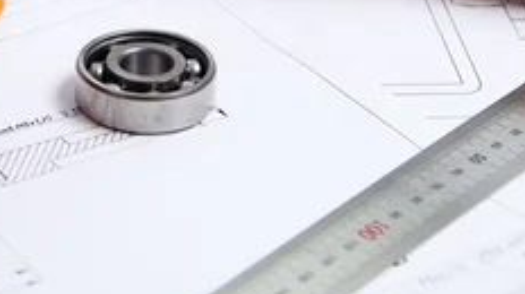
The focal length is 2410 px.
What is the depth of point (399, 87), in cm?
75.2
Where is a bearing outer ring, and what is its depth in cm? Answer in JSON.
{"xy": [145, 82], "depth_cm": 73.4}
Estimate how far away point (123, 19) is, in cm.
78.4
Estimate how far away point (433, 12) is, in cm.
79.3
